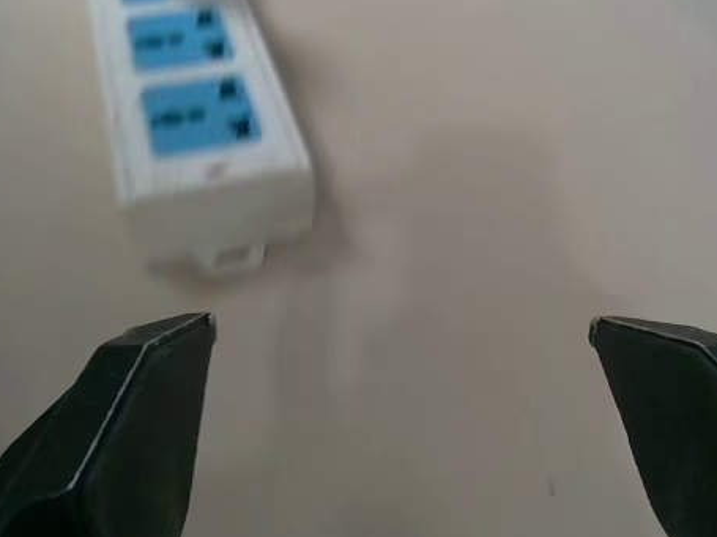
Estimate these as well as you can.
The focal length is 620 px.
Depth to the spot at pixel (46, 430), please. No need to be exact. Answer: about 6 cm
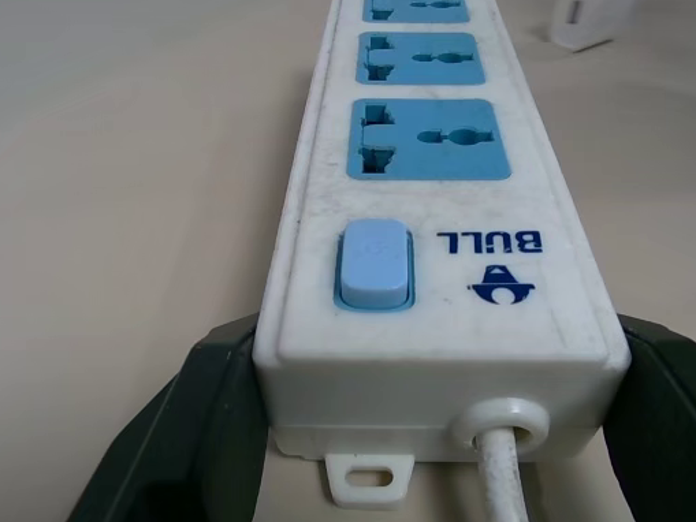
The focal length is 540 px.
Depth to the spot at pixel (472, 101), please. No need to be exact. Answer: about 13 cm
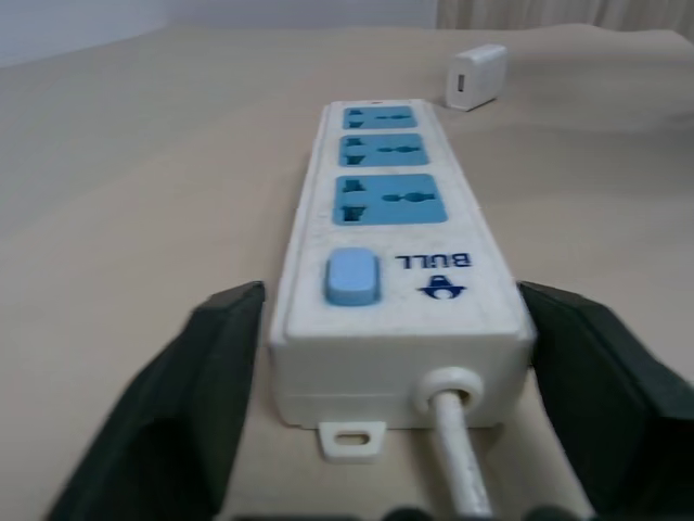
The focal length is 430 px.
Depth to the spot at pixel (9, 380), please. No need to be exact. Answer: about 12 cm
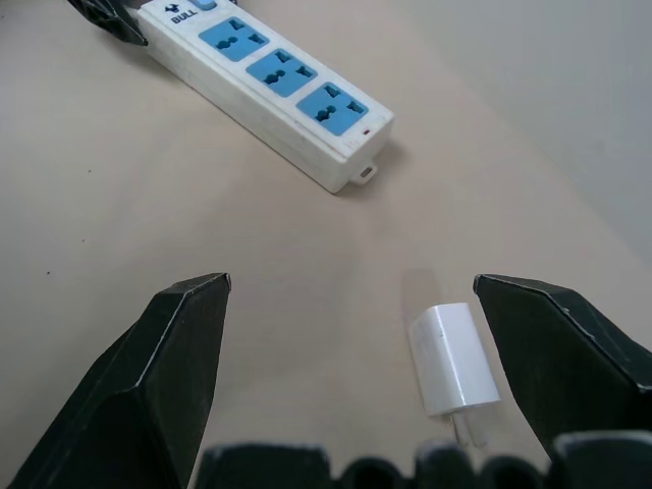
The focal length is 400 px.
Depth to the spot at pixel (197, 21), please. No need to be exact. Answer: about 26 cm
